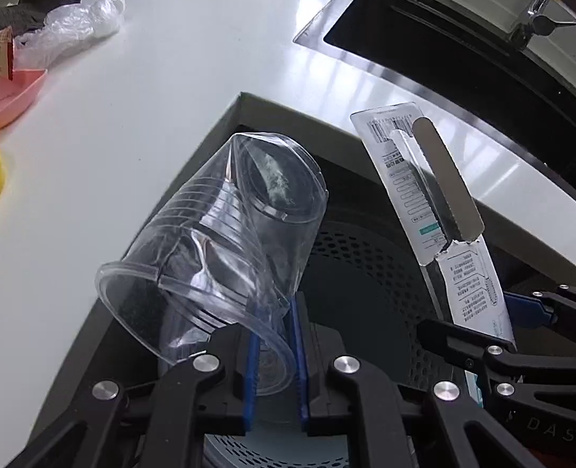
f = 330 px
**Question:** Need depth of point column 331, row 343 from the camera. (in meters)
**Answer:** Point column 331, row 343 sits about 0.091 m away.

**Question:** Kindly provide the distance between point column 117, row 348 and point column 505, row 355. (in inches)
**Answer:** 9.2 in

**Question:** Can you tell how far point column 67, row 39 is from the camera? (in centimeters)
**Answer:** Approximately 20.2 cm.

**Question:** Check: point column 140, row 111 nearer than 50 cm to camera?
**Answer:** yes

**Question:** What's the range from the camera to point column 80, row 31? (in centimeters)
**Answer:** The camera is 20.8 cm from point column 80, row 31.

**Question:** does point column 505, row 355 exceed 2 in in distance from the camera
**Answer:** yes

